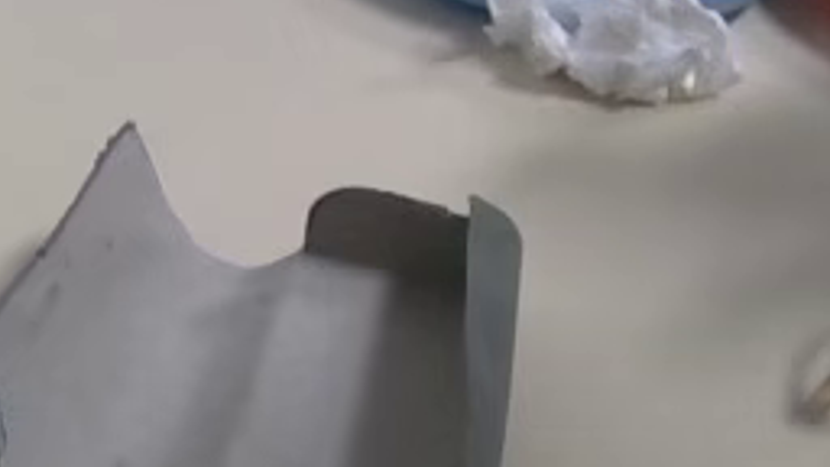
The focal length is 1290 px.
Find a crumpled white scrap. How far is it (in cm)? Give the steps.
Position in the image: (611, 27)
Edges: (495, 44), (721, 20)
Apparent size = √((721 - 495)² + (44 - 20)²) = 227 px
True size ≈ 8.1 cm
Depth = focal length × true size / apparent size = 1290 × 8.1 / 227 = 46.0 cm
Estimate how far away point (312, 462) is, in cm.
28.7
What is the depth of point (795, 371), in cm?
32.4
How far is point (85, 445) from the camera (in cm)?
28.8
